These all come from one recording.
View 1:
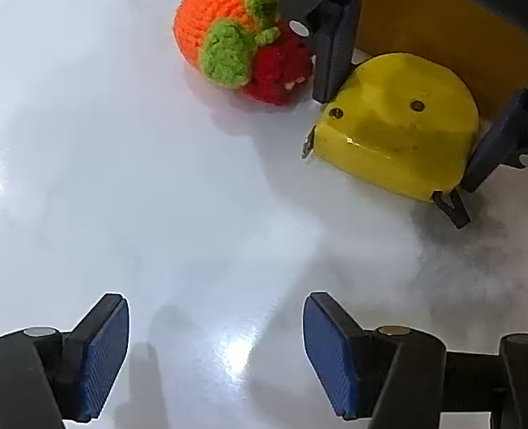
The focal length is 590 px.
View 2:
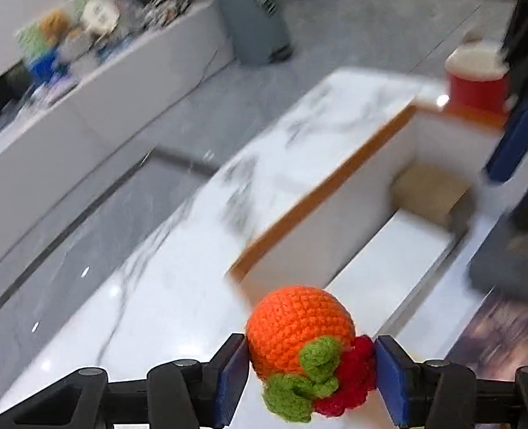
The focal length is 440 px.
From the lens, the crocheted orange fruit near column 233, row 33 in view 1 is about 18.4 centimeters away.
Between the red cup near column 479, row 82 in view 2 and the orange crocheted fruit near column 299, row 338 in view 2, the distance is 32.8 centimeters.
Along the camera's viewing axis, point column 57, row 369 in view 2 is 38.0 centimeters out.
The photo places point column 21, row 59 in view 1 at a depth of 25.0 centimeters.
